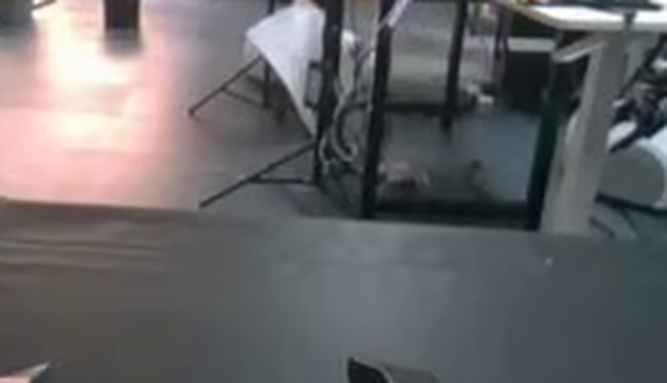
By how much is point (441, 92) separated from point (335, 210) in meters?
1.334

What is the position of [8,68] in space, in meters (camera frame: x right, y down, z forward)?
(-1.704, -0.650, 3.939)

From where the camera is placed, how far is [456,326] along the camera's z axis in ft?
1.679

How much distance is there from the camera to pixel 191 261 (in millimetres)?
553

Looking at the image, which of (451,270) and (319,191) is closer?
(451,270)

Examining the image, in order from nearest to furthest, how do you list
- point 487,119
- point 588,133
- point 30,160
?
point 588,133 < point 30,160 < point 487,119

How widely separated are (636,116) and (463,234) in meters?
1.515

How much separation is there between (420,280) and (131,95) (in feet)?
10.963

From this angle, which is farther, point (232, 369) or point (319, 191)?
point (319, 191)

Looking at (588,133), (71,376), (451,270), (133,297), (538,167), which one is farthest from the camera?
(538,167)

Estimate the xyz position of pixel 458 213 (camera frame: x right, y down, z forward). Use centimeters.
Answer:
(37.4, 6.8, 261.6)

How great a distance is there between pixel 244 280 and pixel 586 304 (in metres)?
0.220

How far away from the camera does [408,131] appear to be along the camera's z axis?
3.424 meters

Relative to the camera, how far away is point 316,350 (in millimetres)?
472

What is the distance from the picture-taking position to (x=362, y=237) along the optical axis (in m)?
0.610

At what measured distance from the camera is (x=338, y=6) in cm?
235.9

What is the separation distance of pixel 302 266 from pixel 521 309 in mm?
143

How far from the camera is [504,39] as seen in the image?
393.1cm

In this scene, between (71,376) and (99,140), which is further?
(99,140)

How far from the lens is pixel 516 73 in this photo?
395.1 centimetres

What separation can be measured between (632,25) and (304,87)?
6.463ft

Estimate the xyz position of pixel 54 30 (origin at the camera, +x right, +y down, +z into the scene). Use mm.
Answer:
(-1766, -1029, 4805)

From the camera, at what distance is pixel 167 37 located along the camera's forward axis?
188.11 inches
